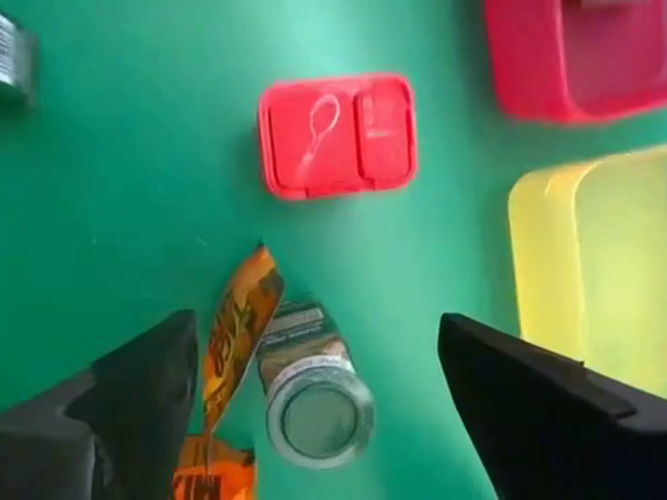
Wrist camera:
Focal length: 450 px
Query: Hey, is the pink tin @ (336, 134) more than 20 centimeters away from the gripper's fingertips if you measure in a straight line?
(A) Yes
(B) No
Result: B
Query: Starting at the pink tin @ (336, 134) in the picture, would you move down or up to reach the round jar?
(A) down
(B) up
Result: A
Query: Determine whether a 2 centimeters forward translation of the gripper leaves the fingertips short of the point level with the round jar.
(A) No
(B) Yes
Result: B
